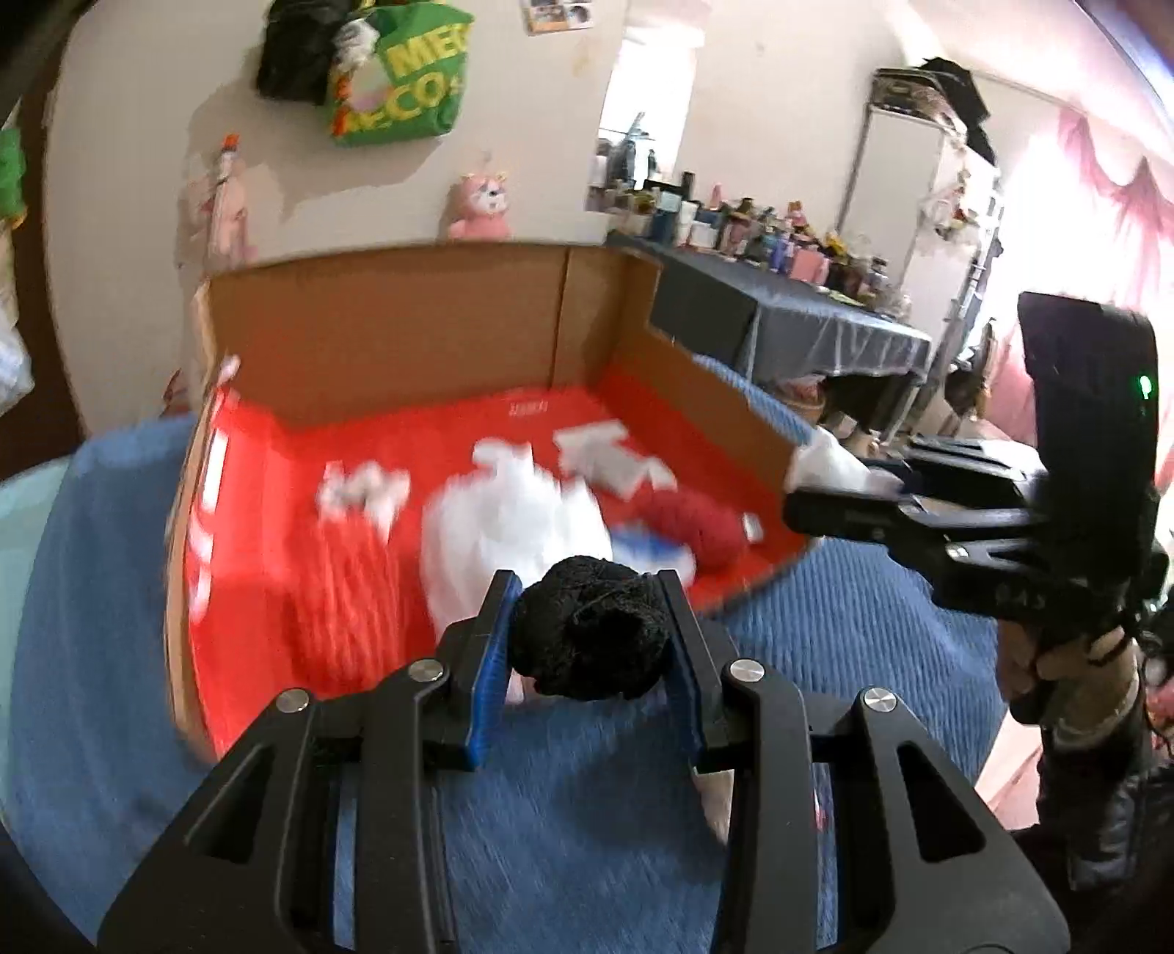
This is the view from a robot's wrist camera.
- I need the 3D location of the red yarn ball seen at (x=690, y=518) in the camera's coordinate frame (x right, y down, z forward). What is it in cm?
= (6.6, 3.0, 27.1)
